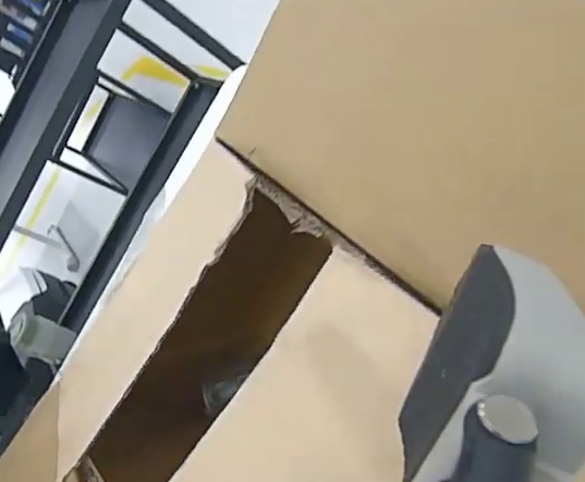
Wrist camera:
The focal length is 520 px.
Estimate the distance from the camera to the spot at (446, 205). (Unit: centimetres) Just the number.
20.9

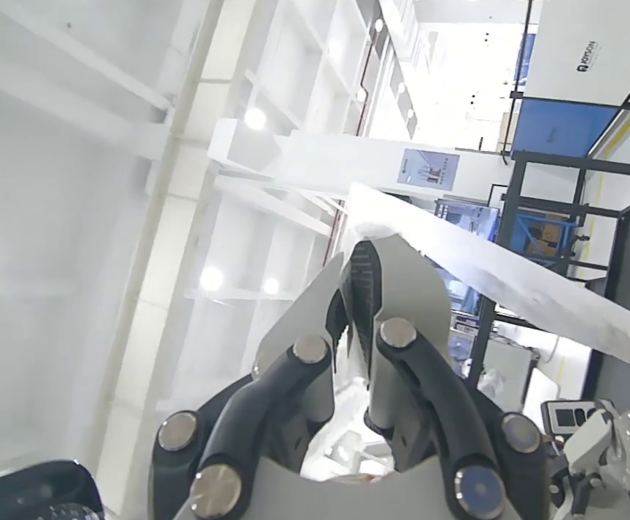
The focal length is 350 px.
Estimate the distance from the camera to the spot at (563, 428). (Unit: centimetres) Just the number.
31.6

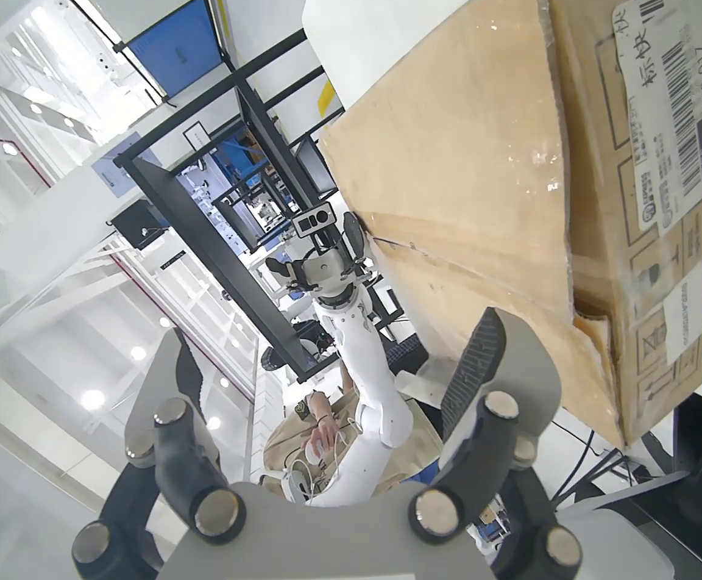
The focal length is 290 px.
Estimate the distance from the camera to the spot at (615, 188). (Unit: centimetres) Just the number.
9.7

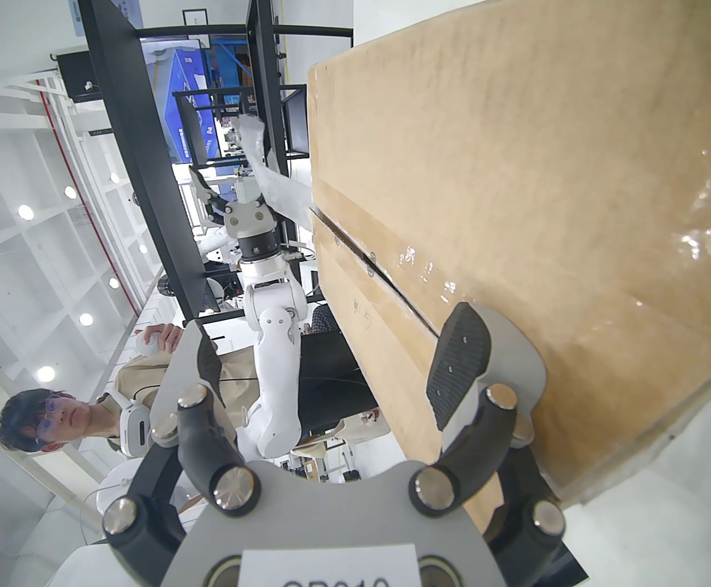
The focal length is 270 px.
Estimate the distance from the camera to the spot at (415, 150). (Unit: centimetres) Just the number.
11.7

